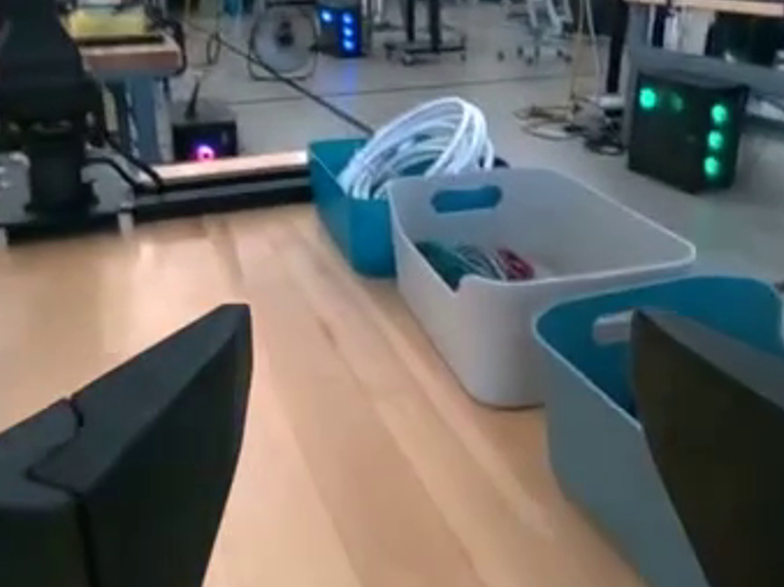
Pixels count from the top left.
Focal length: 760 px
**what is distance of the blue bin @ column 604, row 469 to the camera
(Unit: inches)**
12.1

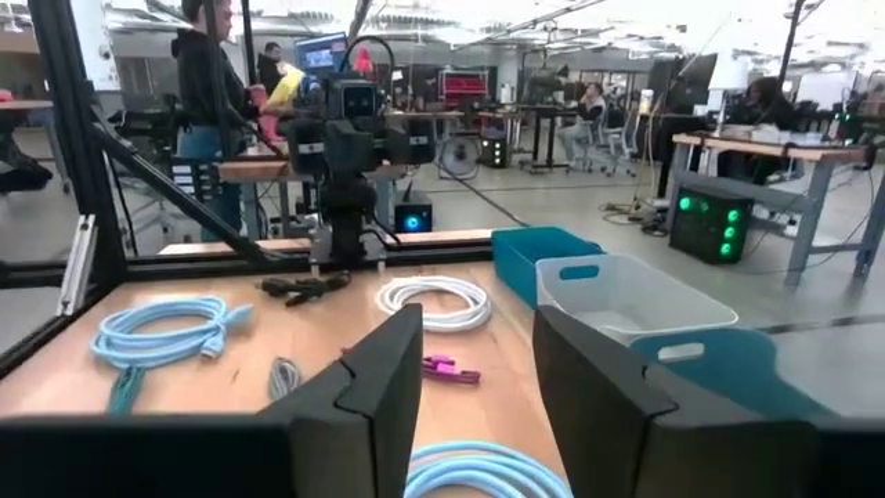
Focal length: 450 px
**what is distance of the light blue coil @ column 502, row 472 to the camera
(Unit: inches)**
13.2

